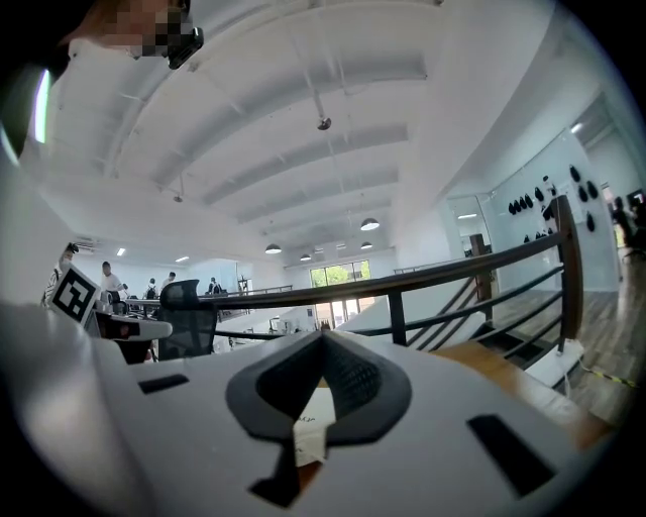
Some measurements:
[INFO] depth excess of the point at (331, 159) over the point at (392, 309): 2.46 meters.
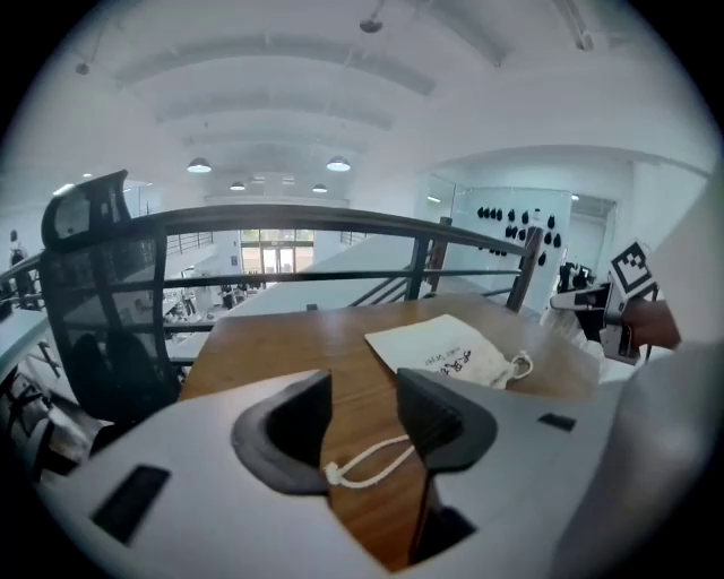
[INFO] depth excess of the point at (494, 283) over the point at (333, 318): 2.79 meters.
